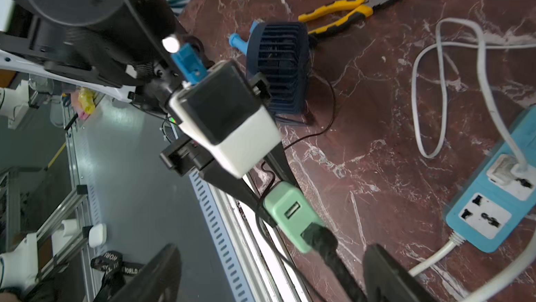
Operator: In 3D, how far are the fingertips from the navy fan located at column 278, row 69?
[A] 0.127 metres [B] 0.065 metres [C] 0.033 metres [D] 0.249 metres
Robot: D
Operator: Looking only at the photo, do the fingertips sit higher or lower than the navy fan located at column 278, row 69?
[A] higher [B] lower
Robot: B
